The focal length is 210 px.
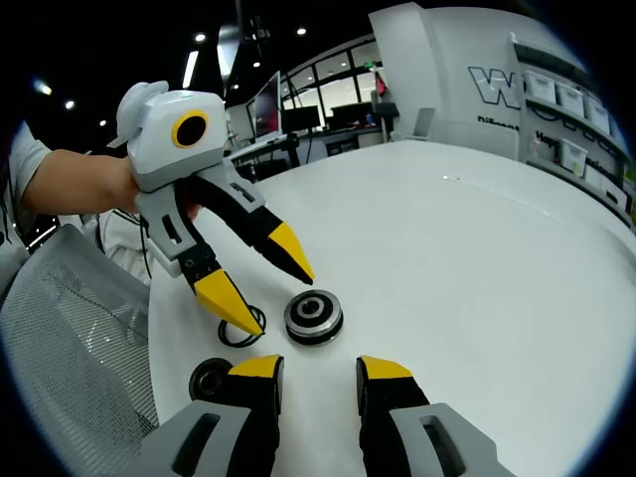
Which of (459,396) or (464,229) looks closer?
(459,396)

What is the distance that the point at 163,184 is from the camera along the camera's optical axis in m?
0.11

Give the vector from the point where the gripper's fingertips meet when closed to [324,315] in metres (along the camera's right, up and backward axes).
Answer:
(-0.001, 0.019, -0.015)

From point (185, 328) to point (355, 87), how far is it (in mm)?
3582

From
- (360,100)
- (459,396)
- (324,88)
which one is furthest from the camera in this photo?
(324,88)

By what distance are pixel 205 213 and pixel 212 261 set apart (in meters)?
0.42

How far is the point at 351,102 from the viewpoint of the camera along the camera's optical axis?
8.978 feet

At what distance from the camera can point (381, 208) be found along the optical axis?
0.30m

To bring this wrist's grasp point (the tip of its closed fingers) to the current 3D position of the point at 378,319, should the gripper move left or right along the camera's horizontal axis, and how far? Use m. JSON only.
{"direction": "right", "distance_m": 0.040}

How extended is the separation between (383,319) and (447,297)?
60mm

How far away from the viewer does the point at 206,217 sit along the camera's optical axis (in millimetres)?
437

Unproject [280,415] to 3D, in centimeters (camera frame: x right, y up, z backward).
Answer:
(-2.4, -10.1, -10.0)

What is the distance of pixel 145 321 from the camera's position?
0.20m

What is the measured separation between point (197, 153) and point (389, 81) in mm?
2550

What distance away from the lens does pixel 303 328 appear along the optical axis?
0.440 feet

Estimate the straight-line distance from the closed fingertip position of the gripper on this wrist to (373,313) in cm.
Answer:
5.0

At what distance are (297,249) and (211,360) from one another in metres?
0.10

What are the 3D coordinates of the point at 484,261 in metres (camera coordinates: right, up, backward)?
(0.171, -0.009, -0.170)

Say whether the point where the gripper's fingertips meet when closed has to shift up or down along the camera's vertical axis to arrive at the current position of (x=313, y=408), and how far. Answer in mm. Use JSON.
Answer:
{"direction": "down", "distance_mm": 33}

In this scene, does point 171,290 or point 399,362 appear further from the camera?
point 171,290

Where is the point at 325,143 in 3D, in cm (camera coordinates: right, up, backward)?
(4.9, 102.7, -178.9)

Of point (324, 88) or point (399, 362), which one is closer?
point (399, 362)

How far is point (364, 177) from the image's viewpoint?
17.39 inches

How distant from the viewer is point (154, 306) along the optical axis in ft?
0.67

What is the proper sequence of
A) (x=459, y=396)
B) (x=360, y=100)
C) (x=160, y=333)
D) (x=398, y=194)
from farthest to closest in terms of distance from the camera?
(x=360, y=100)
(x=398, y=194)
(x=160, y=333)
(x=459, y=396)

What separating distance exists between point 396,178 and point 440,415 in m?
0.44

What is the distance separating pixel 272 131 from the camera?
2.033 ft
